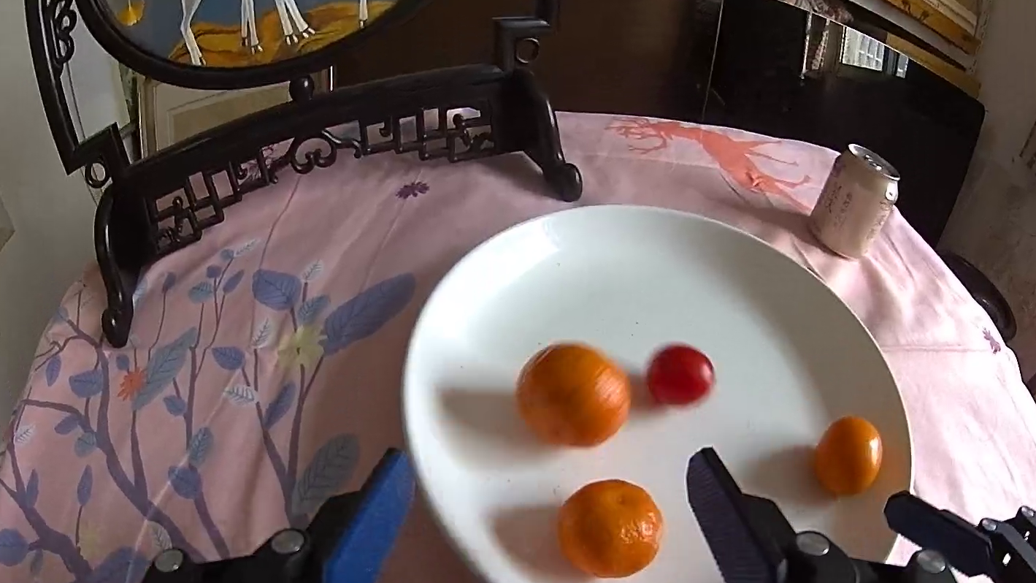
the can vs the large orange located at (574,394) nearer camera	The large orange.
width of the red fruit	3.3 cm.
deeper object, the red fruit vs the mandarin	The red fruit.
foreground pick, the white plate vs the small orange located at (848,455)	The small orange.
